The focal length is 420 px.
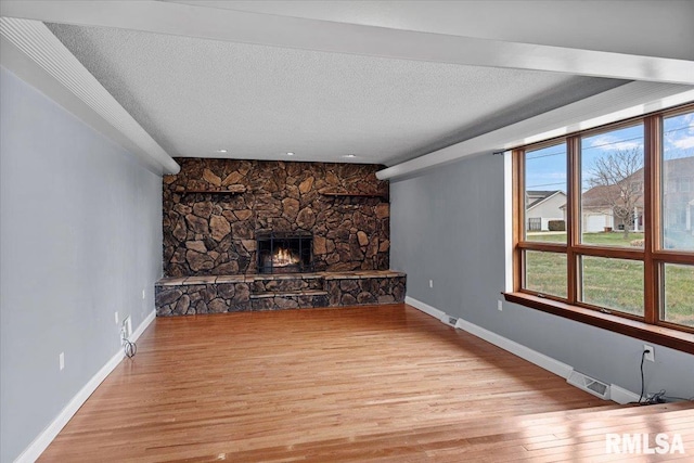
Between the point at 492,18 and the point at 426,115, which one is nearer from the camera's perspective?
the point at 492,18

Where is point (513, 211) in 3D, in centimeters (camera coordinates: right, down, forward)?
(180, -21, 456)

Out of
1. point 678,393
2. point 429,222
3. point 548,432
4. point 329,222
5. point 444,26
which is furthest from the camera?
point 329,222

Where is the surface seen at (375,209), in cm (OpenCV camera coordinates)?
(52, -39, 767)

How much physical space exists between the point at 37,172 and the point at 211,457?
193 cm

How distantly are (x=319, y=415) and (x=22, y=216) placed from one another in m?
2.18

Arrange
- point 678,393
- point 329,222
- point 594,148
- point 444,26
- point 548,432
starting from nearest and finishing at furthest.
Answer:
1. point 444,26
2. point 548,432
3. point 678,393
4. point 594,148
5. point 329,222

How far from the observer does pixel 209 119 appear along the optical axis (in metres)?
4.22

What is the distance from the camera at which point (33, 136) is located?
8.00 ft

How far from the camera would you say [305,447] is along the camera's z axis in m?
2.33

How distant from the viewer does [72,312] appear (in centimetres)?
299

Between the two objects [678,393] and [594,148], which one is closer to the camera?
[678,393]

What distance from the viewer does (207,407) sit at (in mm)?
3059

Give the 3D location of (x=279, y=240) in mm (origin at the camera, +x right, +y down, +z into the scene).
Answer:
(-1162, 149, 7230)

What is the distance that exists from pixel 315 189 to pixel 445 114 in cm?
362

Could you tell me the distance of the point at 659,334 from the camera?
2.87 metres

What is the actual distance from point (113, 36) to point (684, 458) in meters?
3.63

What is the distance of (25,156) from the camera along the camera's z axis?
2.35m

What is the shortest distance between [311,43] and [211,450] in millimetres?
2254

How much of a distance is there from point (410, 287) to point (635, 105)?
4550 millimetres

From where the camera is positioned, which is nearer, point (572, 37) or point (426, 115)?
point (572, 37)

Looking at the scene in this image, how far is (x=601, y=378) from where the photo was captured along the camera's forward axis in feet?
11.0

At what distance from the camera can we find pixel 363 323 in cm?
562
